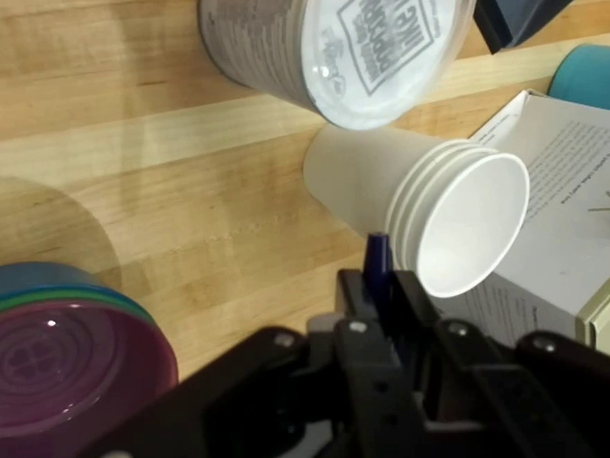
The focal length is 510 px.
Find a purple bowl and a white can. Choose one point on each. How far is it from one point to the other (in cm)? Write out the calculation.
Purple bowl: at (58, 366), depth ≈ 26.9 cm
White can: at (348, 56), depth ≈ 19.2 cm
Offset in the image plane ≈ 19.7 cm
Depth offset = 26.9 - 19.2 = 7.7 cm
Straight-line distance = sqrt(offset in the image plane^2 + depth offset^2) = sqrt(19.7^2 + 7.7^2) = 21.2 cm
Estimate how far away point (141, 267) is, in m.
0.288
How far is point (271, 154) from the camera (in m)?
0.302
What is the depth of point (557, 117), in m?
0.374
